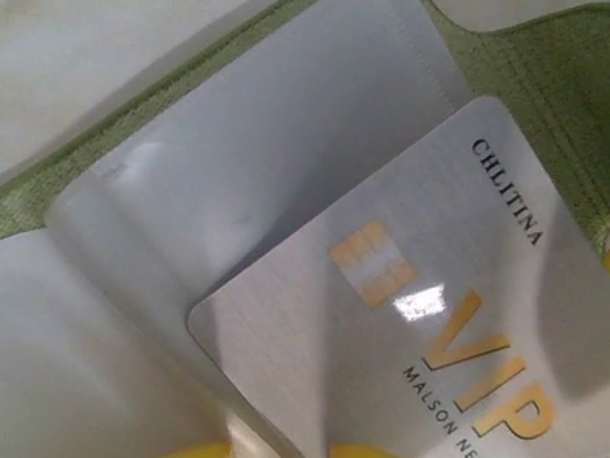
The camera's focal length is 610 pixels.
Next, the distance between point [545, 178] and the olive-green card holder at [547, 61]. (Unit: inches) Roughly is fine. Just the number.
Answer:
2
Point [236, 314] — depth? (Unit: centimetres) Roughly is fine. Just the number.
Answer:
9
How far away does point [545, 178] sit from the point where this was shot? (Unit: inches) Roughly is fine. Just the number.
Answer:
4
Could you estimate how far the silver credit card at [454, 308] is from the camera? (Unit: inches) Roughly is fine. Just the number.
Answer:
4
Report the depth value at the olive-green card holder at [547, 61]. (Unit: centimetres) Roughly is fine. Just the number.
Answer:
13
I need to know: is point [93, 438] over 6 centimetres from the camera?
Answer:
yes
